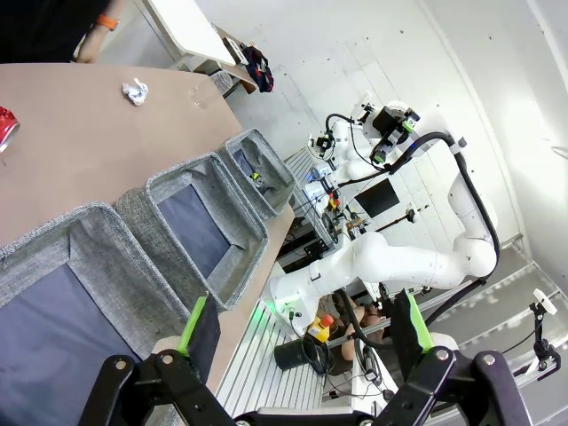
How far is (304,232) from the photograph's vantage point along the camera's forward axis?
2.529 metres

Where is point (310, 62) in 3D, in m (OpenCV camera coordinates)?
(0.257, -1.734, 3.291)

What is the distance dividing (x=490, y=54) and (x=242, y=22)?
2.661 m

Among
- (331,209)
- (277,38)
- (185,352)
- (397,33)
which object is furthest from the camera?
(277,38)

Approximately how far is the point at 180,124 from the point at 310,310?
2.243ft

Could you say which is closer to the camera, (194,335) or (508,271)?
(194,335)

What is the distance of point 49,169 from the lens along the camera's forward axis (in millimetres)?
343

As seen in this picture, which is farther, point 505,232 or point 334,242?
point 505,232

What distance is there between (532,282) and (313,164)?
8.940ft

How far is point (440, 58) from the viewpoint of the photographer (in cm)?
293.4

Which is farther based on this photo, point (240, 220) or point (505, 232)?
point (505, 232)

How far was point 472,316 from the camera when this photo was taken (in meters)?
2.991

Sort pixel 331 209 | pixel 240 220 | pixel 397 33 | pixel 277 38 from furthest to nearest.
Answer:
pixel 277 38
pixel 397 33
pixel 331 209
pixel 240 220

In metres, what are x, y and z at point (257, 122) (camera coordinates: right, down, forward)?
(-0.340, -1.113, 3.628)

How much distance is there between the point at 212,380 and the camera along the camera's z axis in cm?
44.1

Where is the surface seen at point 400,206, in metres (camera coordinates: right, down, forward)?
(1.315, -0.141, 3.571)

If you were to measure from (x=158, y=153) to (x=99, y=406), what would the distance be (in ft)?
1.923

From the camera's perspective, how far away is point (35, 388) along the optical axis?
0.207 m

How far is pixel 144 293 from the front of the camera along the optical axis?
13.93 inches

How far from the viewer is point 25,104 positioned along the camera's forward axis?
12.92 inches

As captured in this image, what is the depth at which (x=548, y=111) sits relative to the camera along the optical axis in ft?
5.609

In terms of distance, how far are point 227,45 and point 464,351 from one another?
135.08 inches

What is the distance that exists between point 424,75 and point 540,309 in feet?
10.603
